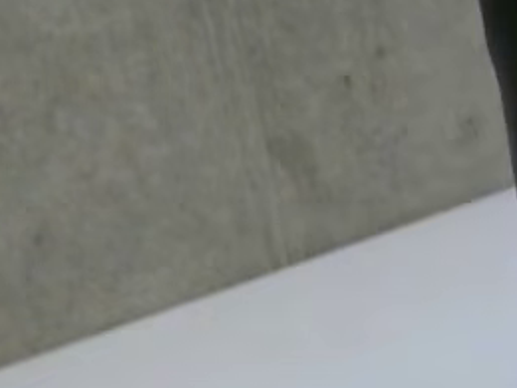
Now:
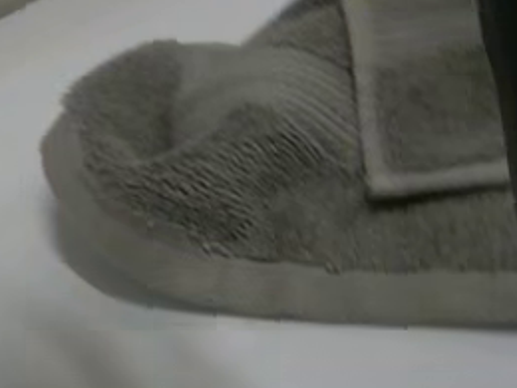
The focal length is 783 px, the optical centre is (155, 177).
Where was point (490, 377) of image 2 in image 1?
out of view
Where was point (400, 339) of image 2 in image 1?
out of view
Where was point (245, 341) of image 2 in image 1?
out of view
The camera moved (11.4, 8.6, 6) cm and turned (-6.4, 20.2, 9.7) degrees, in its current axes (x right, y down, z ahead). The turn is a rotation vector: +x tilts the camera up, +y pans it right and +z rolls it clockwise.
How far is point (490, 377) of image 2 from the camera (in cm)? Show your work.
Same point in image 1: out of view, so can't triangulate
Depth ≈ 20.6 cm
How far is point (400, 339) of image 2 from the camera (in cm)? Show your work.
Same point in image 1: out of view, so can't triangulate
Depth ≈ 22.8 cm
